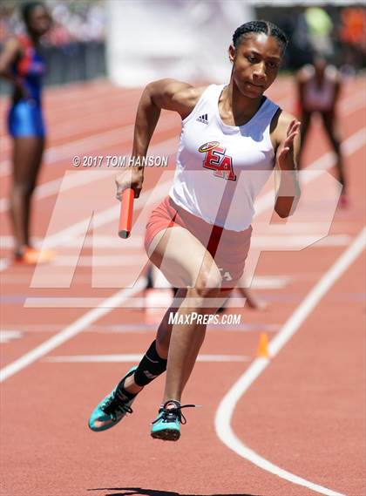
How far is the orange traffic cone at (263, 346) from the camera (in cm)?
1076.6
